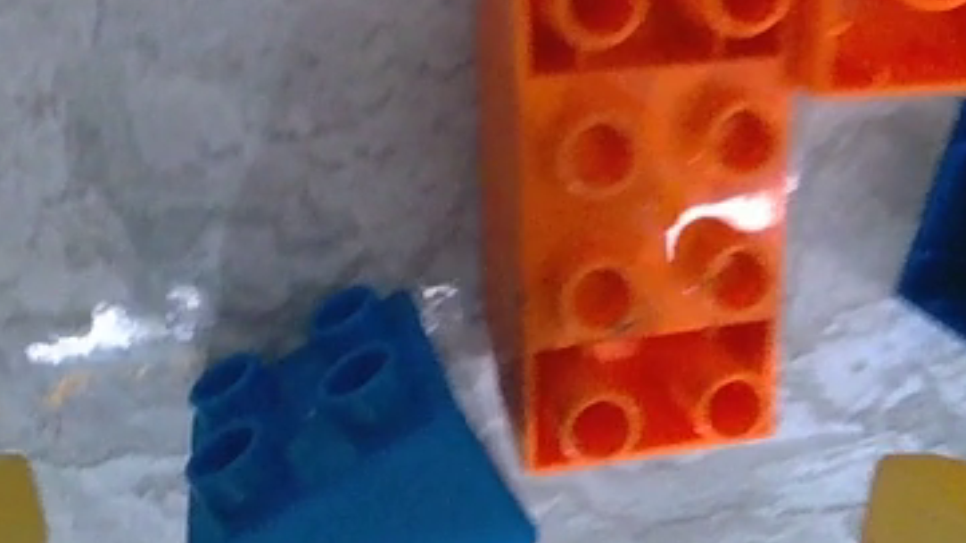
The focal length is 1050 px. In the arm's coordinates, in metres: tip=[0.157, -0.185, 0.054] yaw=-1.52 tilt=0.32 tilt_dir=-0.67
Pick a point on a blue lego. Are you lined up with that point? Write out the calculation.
Blue lego: at (349, 498)
Spot straight below the gripper: (418, 430)
Offset right in the image ~ -0.007 m
Offset up in the image ~ -0.008 m
Image right, in the arm's axes = (cos(yaw), sin(yaw)) = (cos(-1.52), sin(-1.52)) = (0.051, -0.999)
Image up, in the arm's axes = (-sin(yaw), cos(yaw)) = (0.999, 0.051)
Move = offset right * image right + offset up * image up = -0.007 * (0.051, -0.999) + (-0.008) * (0.999, 0.051) = (-0.008, 0.007) m
Goal = tip + move = (0.157, -0.185) + (-0.008, 0.007) = (0.149, -0.178) m
Distance to move = sqrt((-0.008)**2 + 0.007**2) = 0.011 m
Lined up (within 0.02 m)? 0.011 < 0.02, so yes
